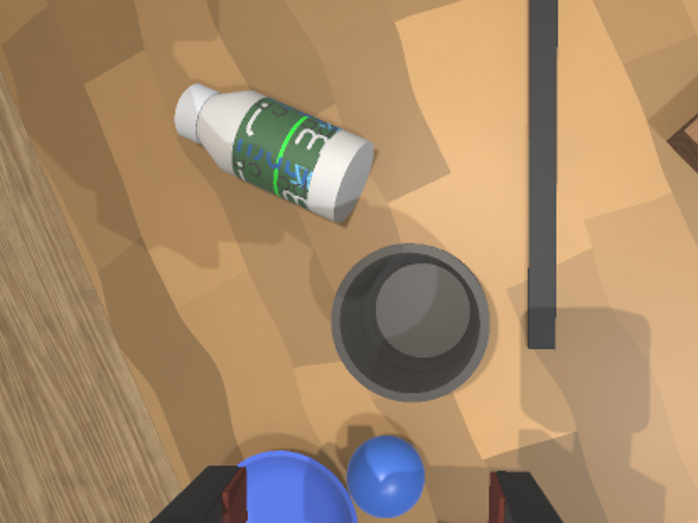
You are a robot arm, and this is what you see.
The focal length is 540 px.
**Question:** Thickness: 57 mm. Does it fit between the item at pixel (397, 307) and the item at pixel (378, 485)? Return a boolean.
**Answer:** false

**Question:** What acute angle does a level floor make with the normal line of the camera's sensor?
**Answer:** about 76°

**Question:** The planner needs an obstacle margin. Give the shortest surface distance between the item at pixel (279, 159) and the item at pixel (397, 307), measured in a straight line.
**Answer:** about 29 mm

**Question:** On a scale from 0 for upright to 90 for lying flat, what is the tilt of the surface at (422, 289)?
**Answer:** about 90°

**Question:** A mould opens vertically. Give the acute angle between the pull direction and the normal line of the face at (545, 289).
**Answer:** about 0°

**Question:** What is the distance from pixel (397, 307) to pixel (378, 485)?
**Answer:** about 94 mm

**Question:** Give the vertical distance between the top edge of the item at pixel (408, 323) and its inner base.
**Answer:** about 54 mm

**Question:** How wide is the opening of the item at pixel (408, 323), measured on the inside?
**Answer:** about 65 mm

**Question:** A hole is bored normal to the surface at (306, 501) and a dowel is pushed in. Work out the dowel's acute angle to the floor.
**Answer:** about 90°

